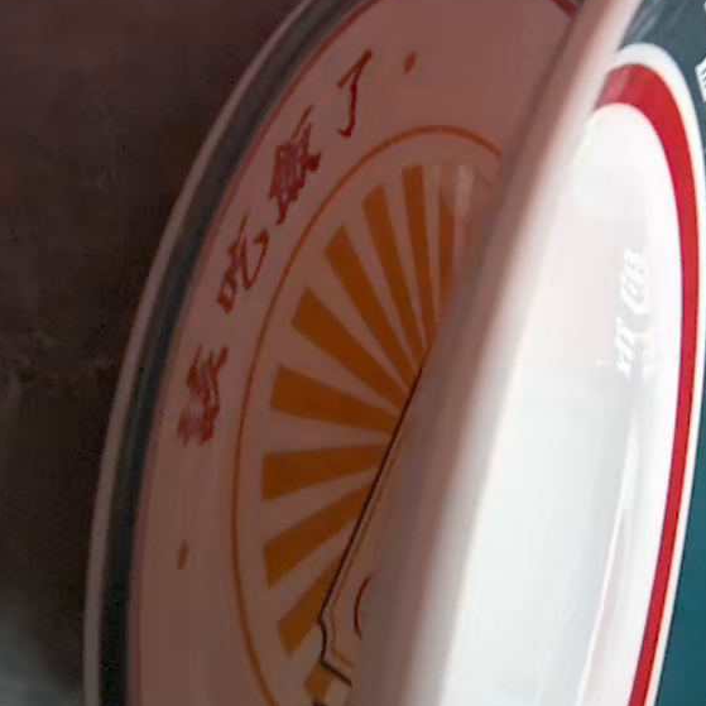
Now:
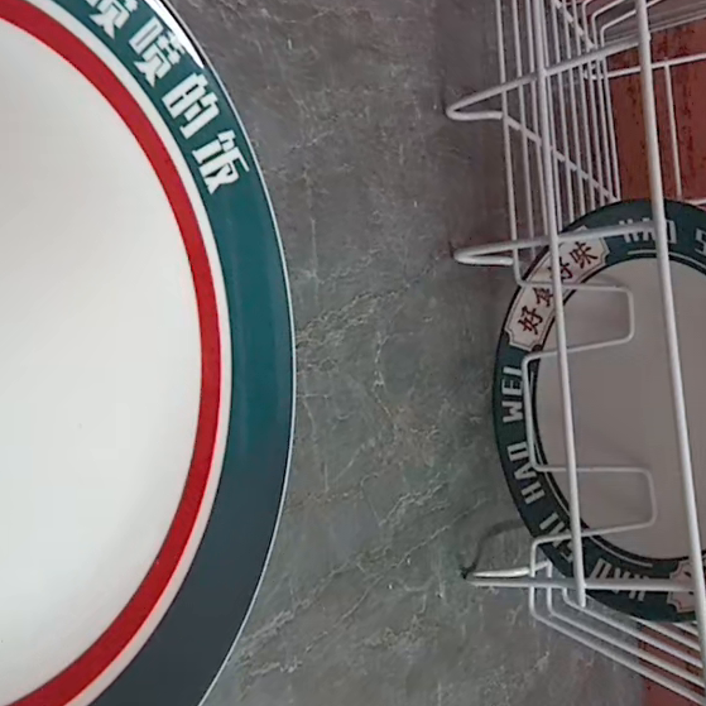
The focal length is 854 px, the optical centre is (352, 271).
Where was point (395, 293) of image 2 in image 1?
out of view
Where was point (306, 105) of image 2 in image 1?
hidden
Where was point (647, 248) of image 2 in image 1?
out of view
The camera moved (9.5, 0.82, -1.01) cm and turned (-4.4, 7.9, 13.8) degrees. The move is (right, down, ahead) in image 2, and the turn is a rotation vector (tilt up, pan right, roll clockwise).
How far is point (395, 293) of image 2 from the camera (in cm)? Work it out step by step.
Match in image 1: out of view, so can't triangulate
Depth by eye ≈ 39.6 cm
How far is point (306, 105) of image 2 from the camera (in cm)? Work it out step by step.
Match in image 1: hidden, so can't triangulate
Depth by eye ≈ 35.0 cm
